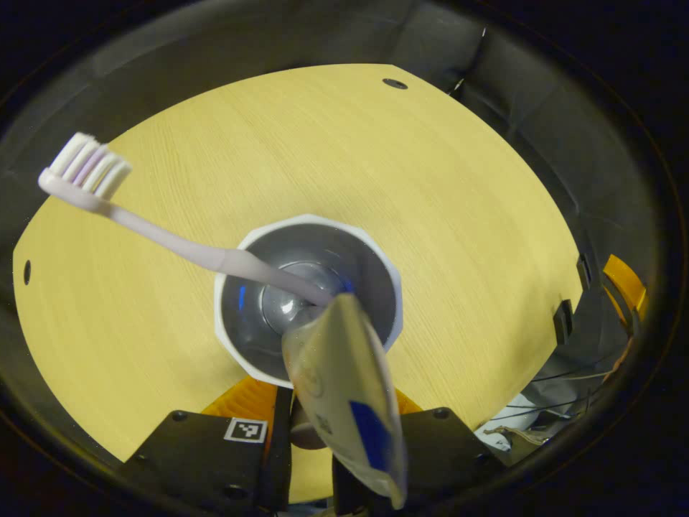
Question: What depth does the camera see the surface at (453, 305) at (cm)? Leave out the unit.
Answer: 25.0

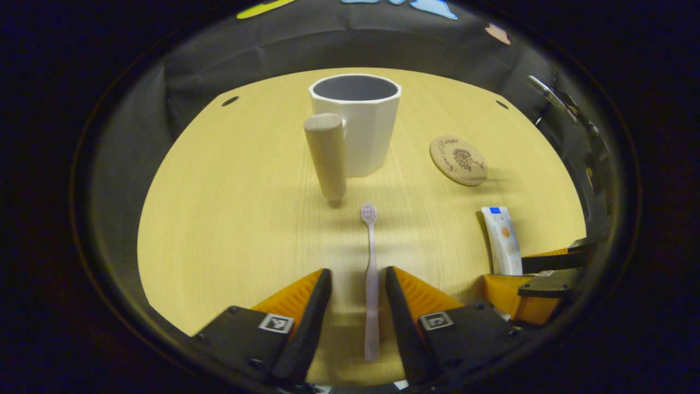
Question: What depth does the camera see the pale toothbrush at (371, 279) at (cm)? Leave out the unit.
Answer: 14.5

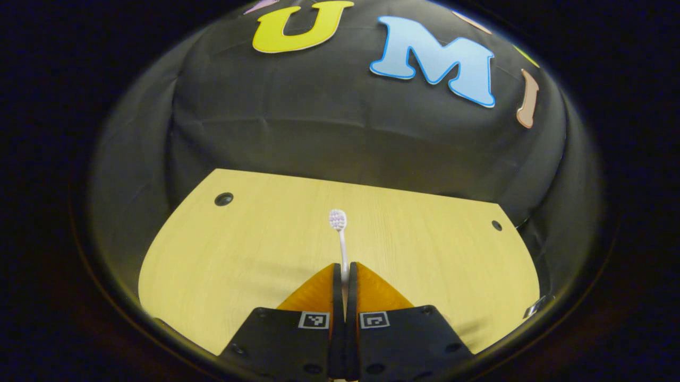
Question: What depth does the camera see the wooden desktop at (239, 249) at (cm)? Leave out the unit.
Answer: 28.0

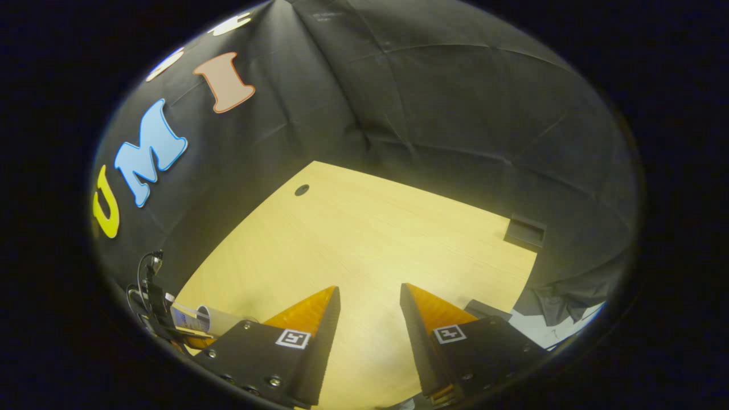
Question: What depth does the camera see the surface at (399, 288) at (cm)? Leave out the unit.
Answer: 27.5

